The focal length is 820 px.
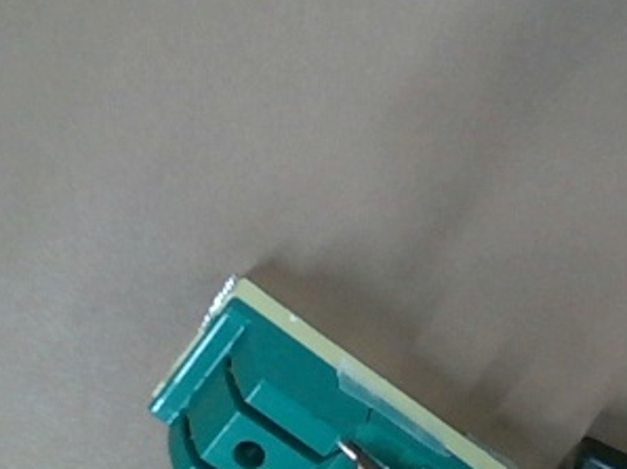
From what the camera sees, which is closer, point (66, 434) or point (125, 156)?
point (125, 156)

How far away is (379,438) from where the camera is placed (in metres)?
0.230

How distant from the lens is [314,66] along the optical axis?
238mm

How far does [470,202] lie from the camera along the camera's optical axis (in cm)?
24.1

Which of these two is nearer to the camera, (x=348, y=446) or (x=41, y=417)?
(x=348, y=446)

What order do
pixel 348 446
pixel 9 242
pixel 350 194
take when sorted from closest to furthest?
pixel 348 446
pixel 350 194
pixel 9 242

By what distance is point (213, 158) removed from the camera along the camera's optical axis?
249 mm

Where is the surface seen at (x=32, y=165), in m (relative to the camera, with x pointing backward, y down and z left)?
(-0.258, -0.021, 0.084)

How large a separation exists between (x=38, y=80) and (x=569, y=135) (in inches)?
6.13

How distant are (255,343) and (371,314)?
4.3 centimetres

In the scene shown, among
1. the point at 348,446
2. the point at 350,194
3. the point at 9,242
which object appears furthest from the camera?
the point at 9,242

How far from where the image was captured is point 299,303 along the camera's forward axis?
25.7 cm

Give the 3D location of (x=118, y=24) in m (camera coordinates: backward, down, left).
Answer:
(-0.243, -0.060, 0.055)

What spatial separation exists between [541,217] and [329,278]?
67mm

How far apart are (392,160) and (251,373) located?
74 mm

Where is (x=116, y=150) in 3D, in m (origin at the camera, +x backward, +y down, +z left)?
(-0.253, -0.025, 0.058)

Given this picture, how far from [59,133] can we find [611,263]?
170 millimetres

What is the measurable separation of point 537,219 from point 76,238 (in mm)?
142

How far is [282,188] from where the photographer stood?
0.248 meters

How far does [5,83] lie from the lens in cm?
25.3

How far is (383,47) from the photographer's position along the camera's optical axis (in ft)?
0.766

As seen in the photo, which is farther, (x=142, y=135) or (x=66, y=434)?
(x=66, y=434)

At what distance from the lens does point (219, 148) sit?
0.814 feet
